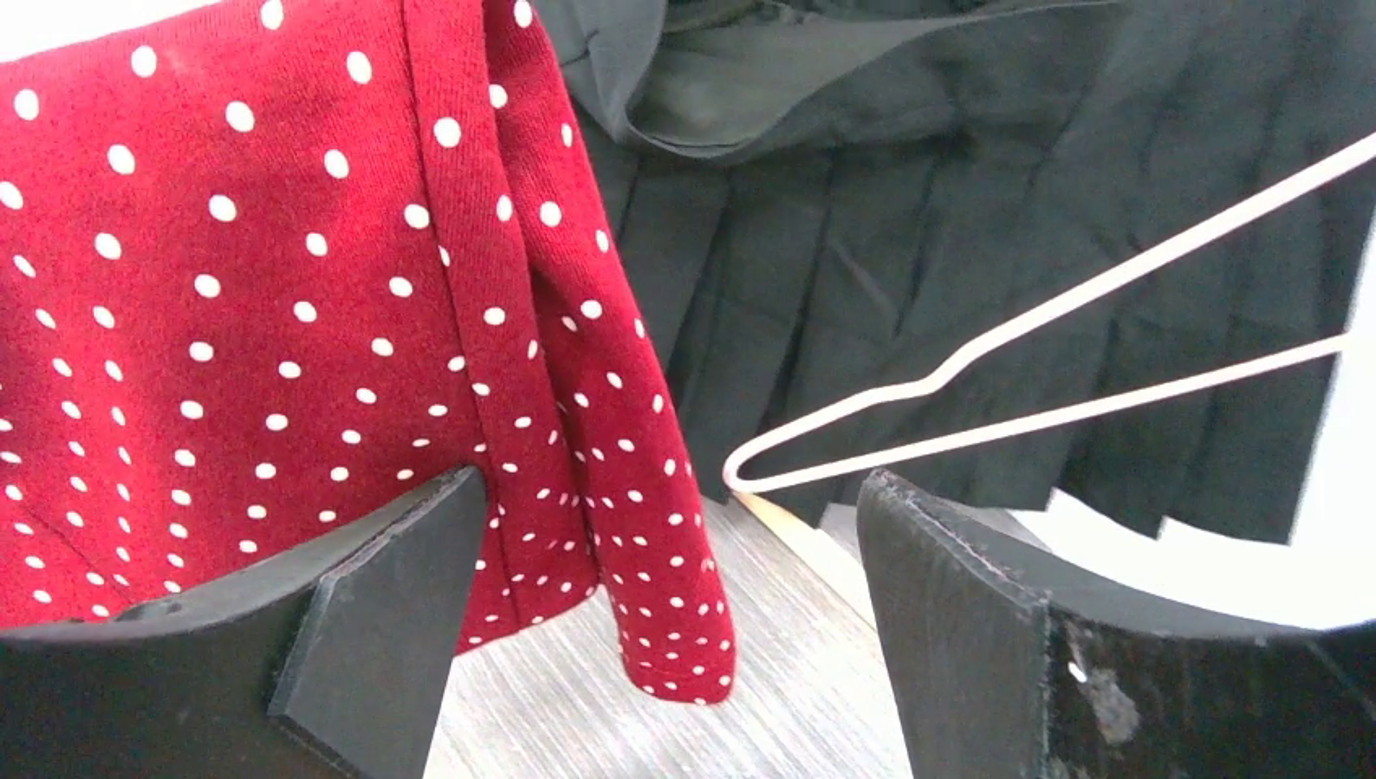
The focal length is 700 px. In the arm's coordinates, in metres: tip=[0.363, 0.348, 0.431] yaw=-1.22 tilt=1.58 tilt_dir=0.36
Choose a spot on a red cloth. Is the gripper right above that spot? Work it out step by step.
Red cloth: at (317, 317)
Going straight down, the gripper lands at: (665, 483)
Offset right in the picture ≈ -0.059 m
Offset up in the picture ≈ 0.000 m
Picture right, in the arm's axes = (cos(yaw), sin(yaw)) = (cos(-1.22), sin(-1.22)) = (0.344, -0.939)
Picture up, in the arm's axes = (-sin(yaw), cos(yaw)) = (0.939, 0.344)
Move = offset right × picture right + offset up × picture up = -0.059 × (0.344, -0.939) + 0.000 × (0.939, 0.344) = (-0.020, 0.055) m
Goal = tip + move = (0.363, 0.348) + (-0.020, 0.055) = (0.343, 0.403) m
Length of the move = √((-0.020)² + 0.055²) = 0.059 m
Lined up (within 0.02 m)? 0.059 ≥ 0.02, so no
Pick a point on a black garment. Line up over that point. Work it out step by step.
Black garment: at (886, 163)
Going straight down, the gripper lands at: (665, 483)
Offset right in the picture ≈ 0.092 m
Offset up in the picture ≈ 0.182 m
Picture right, in the arm's axes = (cos(yaw), sin(yaw)) = (cos(-1.22), sin(-1.22)) = (0.344, -0.939)
Picture up, in the arm's axes = (-sin(yaw), cos(yaw)) = (0.939, 0.344)
Move = offset right × picture right + offset up × picture up = 0.092 × (0.344, -0.939) + 0.182 × (0.939, 0.344) = (0.203, -0.024) m
Goal = tip + move = (0.363, 0.348) + (0.203, -0.024) = (0.566, 0.324) m
Length of the move = √(0.203² + (-0.024)²) = 0.204 m
Lined up already (within 0.02 m)? 0.204 ≥ 0.02, so no
